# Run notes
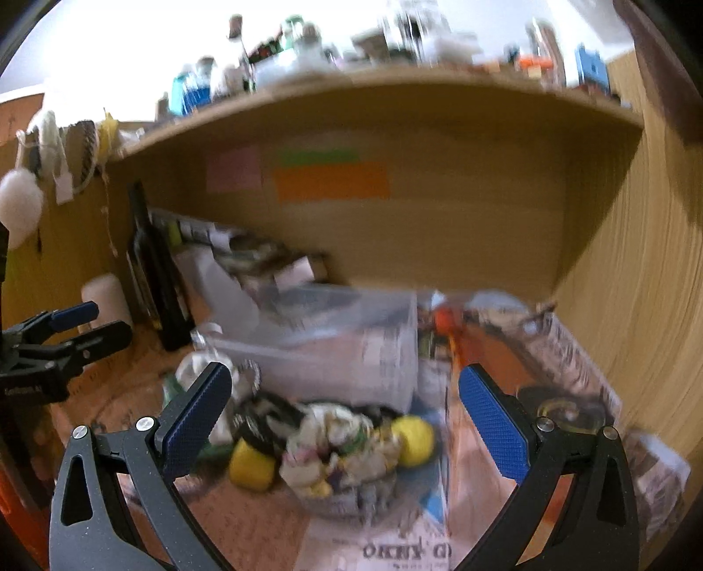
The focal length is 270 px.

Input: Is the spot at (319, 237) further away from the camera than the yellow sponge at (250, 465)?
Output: Yes.
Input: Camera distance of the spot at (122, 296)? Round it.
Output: About 0.35 m.
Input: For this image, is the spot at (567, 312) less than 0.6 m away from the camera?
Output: Yes.
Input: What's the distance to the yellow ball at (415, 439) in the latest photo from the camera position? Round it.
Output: About 0.20 m.
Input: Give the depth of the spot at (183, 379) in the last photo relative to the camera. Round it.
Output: About 0.23 m.
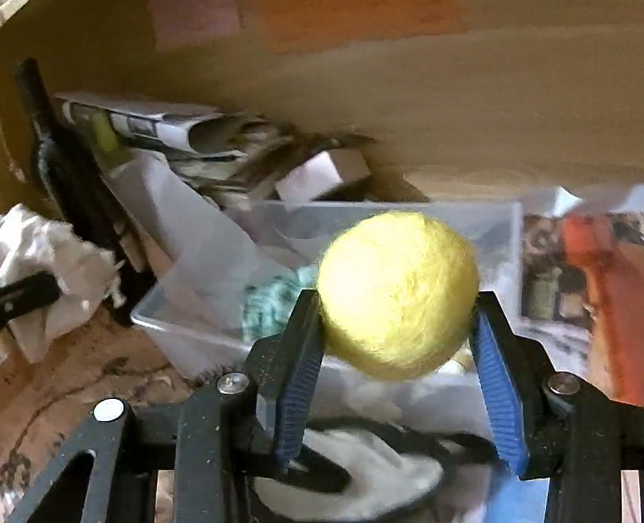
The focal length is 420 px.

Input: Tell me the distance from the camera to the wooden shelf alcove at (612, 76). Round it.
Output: About 0.27 m.
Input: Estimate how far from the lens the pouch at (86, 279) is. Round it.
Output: About 0.22 m.
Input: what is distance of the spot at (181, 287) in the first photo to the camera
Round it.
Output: About 0.39 m.
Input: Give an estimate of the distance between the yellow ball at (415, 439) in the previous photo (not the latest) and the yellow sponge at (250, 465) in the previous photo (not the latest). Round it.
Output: About 0.14 m.
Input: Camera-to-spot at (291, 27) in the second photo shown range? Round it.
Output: About 0.38 m.
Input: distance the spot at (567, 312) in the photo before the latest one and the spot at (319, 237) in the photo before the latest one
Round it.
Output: About 0.45 m.
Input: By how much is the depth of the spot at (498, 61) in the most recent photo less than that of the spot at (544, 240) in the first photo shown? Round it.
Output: 0.05 m.
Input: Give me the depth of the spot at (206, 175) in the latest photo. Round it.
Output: About 0.39 m.
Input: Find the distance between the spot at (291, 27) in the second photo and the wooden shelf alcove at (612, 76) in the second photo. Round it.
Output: About 0.32 m.
